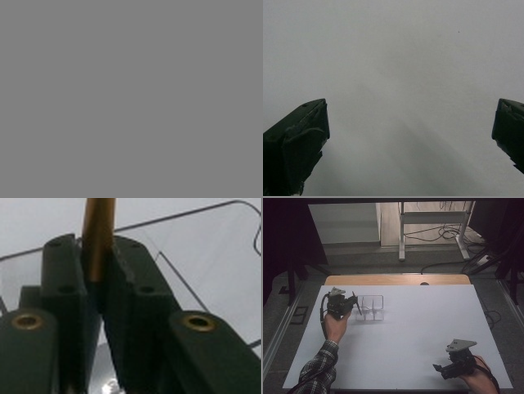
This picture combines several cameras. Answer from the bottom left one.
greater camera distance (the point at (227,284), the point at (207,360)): The point at (227,284).
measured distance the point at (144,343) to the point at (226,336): 0.020 meters.
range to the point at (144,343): 0.089 meters.
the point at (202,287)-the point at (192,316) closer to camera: The point at (192,316).
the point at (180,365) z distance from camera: 0.074 meters.
